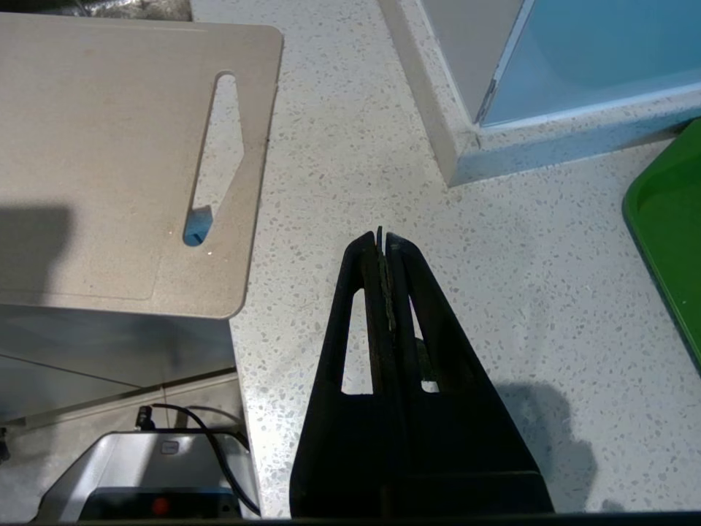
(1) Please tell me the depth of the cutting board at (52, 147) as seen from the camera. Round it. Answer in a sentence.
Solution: The camera sees the cutting board at (52, 147) at a depth of 34 centimetres.
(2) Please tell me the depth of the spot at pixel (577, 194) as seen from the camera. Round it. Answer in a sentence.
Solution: The camera sees the spot at pixel (577, 194) at a depth of 33 centimetres.
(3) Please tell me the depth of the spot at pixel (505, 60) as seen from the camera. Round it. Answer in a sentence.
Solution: The camera sees the spot at pixel (505, 60) at a depth of 23 centimetres.
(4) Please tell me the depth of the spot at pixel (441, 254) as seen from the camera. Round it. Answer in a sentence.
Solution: The camera sees the spot at pixel (441, 254) at a depth of 31 centimetres.
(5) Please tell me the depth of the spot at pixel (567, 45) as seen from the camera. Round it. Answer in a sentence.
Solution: The camera sees the spot at pixel (567, 45) at a depth of 23 centimetres.
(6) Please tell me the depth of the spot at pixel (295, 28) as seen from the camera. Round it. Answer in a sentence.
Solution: The camera sees the spot at pixel (295, 28) at a depth of 37 centimetres.
